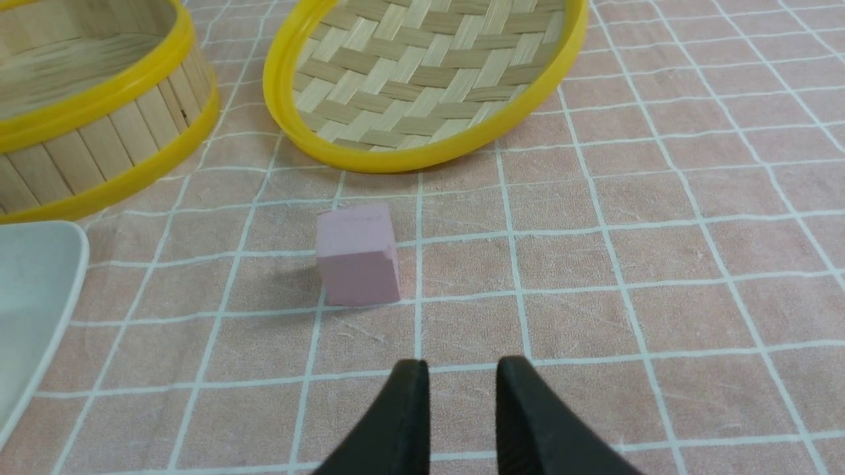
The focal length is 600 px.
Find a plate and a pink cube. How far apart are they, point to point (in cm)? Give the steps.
Plate: at (33, 284), depth ≈ 30.9 cm
Pink cube: at (358, 253), depth ≈ 26.5 cm
Gap across the image ≈ 17.4 cm
Depth gap = 30.9 - 26.5 = 4.4 cm
Total distance = sqrt(gap across the image^2 + depth gap^2) = sqrt(17.4^2 + 4.4^2) = 17.9 cm
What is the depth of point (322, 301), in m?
0.293
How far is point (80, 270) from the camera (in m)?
0.290
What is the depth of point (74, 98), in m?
0.330
